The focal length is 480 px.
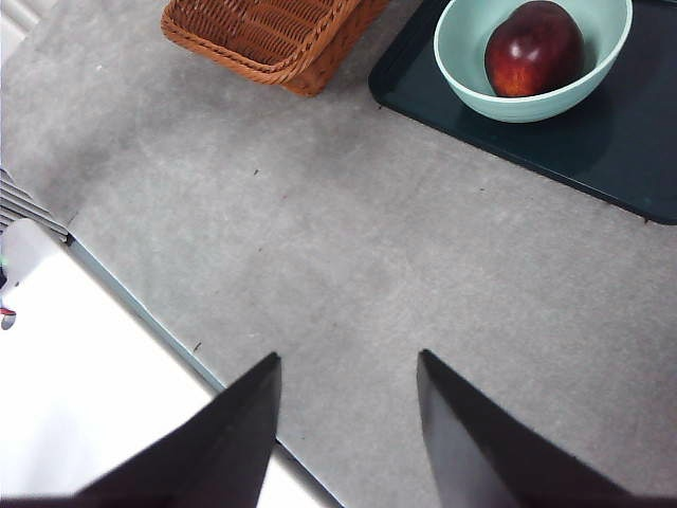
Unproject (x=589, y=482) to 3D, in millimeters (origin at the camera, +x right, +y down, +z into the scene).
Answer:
(35, 33, 68)

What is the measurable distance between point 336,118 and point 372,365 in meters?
0.22

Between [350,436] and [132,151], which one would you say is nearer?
[350,436]

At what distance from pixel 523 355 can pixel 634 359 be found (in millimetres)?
59

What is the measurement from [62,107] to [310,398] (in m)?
0.48

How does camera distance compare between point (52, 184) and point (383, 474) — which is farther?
point (52, 184)

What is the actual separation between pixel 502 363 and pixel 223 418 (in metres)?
0.24

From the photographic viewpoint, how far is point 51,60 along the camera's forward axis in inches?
24.44

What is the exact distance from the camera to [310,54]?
1.215 feet

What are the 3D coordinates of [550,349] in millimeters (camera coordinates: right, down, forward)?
(124, 59, 291)

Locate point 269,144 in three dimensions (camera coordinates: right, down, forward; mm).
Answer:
(-71, -98, 433)

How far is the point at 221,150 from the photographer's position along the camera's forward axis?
1.484 ft

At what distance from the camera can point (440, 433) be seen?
99 mm

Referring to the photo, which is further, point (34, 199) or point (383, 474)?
point (34, 199)

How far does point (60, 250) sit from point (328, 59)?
325 mm

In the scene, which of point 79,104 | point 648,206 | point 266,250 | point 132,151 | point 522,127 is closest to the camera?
point 648,206

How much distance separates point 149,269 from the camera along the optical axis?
430 mm

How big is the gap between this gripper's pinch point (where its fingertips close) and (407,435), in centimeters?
20.2

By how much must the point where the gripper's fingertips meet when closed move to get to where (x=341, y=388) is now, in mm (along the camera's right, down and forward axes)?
(-5, 64, 204)

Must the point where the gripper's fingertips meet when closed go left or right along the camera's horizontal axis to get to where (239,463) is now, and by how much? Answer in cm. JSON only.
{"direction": "left", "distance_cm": 2.1}

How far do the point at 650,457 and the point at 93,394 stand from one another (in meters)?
0.40

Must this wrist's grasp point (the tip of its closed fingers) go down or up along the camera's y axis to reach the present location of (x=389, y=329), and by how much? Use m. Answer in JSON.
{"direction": "down", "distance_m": 0.024}

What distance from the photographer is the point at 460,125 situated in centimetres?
36.7

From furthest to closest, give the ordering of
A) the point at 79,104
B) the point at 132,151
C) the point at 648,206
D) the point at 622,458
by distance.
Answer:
the point at 79,104 → the point at 132,151 → the point at 648,206 → the point at 622,458

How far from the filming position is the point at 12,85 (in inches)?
24.93

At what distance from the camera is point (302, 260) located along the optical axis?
375mm

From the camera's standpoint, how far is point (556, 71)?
307 millimetres
